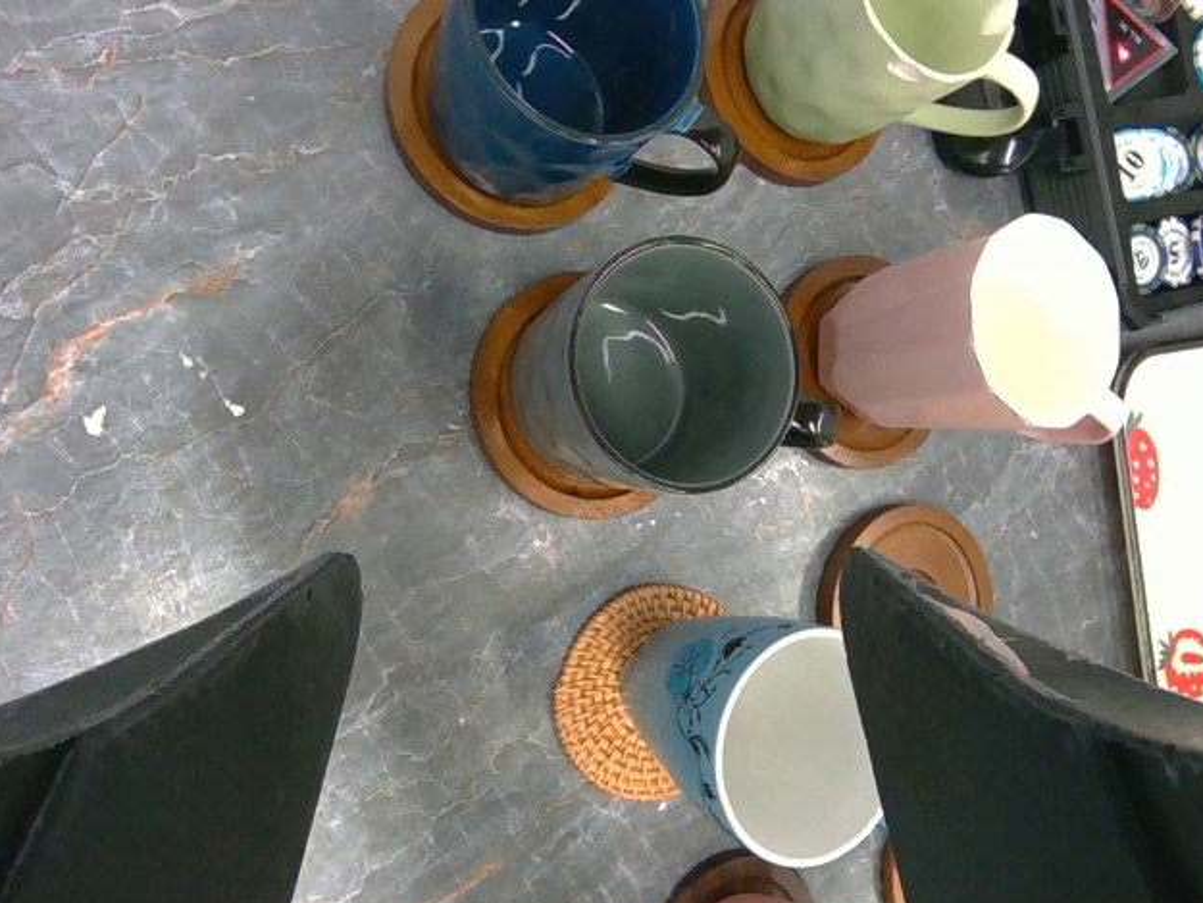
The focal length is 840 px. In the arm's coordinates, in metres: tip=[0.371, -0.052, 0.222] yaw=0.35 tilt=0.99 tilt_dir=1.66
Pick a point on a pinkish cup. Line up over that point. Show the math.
Pinkish cup: at (969, 337)
Going straight down, the gripper lands at: (417, 540)
Error right in the picture ≈ 0.183 m
Error up in the picture ≈ 0.074 m
Picture right, in the arm's axes = (cos(yaw), sin(yaw)) = (cos(0.35), sin(0.35)) = (0.939, 0.343)
Picture up, in the arm's axes = (-sin(yaw), cos(yaw)) = (-0.343, 0.939)
Move = error right · picture right + error up · picture up = 0.183 · (0.939, 0.343) + 0.074 · (-0.343, 0.939) = (0.146, 0.132) m
Target = tip + move = (0.371, -0.052) + (0.146, 0.132) = (0.517, 0.080) m
Length of the move = √(0.146² + 0.132²) = 0.197 m
Lined up before moving (within 0.02 m)? 0.197 ≥ 0.02, so no
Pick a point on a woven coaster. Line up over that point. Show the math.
Woven coaster: at (607, 749)
Going straight down, the gripper lands at: (417, 540)
Error right in the picture ≈ 0.085 m
Error up in the picture ≈ -0.095 m
Picture right, in the arm's axes = (cos(yaw), sin(yaw)) = (cos(0.35), sin(0.35)) = (0.939, 0.343)
Picture up, in the arm's axes = (-sin(yaw), cos(yaw)) = (-0.343, 0.939)
Move = error right · picture right + error up · picture up = 0.085 · (0.939, 0.343) + (-0.095) · (-0.343, 0.939) = (0.112, -0.060) m
Target = tip + move = (0.371, -0.052) + (0.112, -0.060) = (0.483, -0.112) m
Length of the move = √(0.112² + (-0.060)²) = 0.127 m
Lined up before moving (within 0.02 m)? 0.127 ≥ 0.02, so no
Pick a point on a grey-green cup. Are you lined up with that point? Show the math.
Grey-green cup: at (657, 403)
Going straight down, the gripper lands at: (417, 540)
Error right in the picture ≈ 0.104 m
Error up in the picture ≈ 0.060 m
Picture right, in the arm's axes = (cos(yaw), sin(yaw)) = (cos(0.35), sin(0.35)) = (0.939, 0.343)
Picture up, in the arm's axes = (-sin(yaw), cos(yaw)) = (-0.343, 0.939)
Move = error right · picture right + error up · picture up = 0.104 · (0.939, 0.343) + 0.060 · (-0.343, 0.939) = (0.077, 0.092) m
Target = tip + move = (0.371, -0.052) + (0.077, 0.092) = (0.448, 0.040) m
Length of the move = √(0.077² + 0.092²) = 0.120 m
Lined up (within 0.02 m)? 0.120 ≥ 0.02, so no
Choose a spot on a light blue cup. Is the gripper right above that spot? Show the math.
Light blue cup: at (738, 688)
Going straight down, the gripper lands at: (417, 540)
Error right in the picture ≈ 0.089 m
Error up in the picture ≈ -0.047 m
Picture right, in the arm's axes = (cos(yaw), sin(yaw)) = (cos(0.35), sin(0.35)) = (0.939, 0.343)
Picture up, in the arm's axes = (-sin(yaw), cos(yaw)) = (-0.343, 0.939)
Move = error right · picture right + error up · picture up = 0.089 · (0.939, 0.343) + (-0.047) · (-0.343, 0.939) = (0.100, -0.014) m
Target = tip + move = (0.371, -0.052) + (0.100, -0.014) = (0.471, -0.066) m
Length of the move = √(0.100² + (-0.014)²) = 0.101 m
Lined up (within 0.02 m)? 0.101 ≥ 0.02, so no
